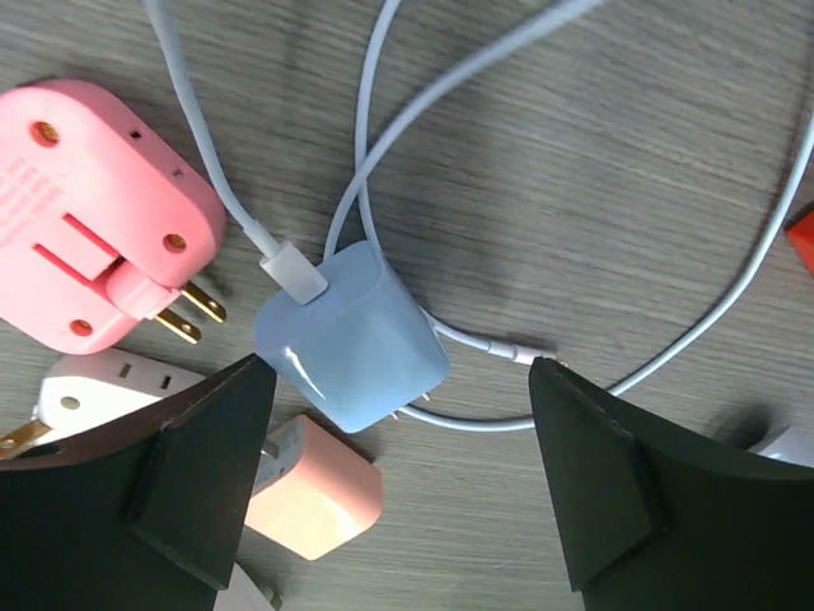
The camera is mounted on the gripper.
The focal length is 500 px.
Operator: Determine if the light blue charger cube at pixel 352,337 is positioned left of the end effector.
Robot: yep
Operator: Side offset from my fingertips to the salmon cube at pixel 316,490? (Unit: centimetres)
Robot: Best guess: 3 cm to the left.
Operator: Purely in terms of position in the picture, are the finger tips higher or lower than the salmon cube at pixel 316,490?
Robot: In the picture, the finger tips appear higher than the salmon cube at pixel 316,490.
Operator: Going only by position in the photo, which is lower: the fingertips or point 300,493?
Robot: Point 300,493 is lower in the photo.
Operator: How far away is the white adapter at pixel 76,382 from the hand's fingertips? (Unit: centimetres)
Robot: Roughly 10 cm.
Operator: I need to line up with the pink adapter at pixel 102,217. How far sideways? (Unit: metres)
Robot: 0.07 m to the left or so.
